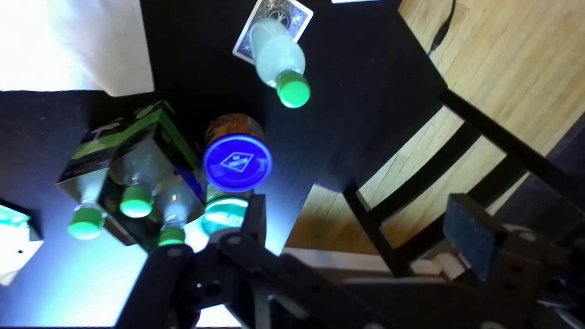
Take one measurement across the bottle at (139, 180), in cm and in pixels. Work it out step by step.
True size ≈ 5.6 cm
Edges: (122, 195), (166, 160)
Size in the image = √((166 - 122)² + (195 - 160)²) = 56 px
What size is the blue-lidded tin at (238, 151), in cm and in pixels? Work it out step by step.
True size ≈ 10.4 cm
Edges: (238, 114), (238, 192)
Size in the image = 192 - 114 = 78 px
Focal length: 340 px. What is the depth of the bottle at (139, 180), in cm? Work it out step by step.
Depth = focal length × true size / size in the image = 340 × 5.6 / 56 = 34.0 cm
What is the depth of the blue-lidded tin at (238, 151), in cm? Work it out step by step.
Depth = focal length × true size / size in the image = 340 × 10.4 / 78 = 45.3 cm
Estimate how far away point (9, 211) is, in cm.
46.1
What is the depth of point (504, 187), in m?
0.687
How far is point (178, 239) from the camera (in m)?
0.343
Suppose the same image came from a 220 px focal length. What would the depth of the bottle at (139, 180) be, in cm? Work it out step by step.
Depth = focal length × true size / size in the image = 220 × 5.6 / 56 = 22.0 cm
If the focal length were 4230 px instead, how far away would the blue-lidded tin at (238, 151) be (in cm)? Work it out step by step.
Depth = focal length × true size / size in the image = 4230 × 10.4 / 78 = 564.0 cm
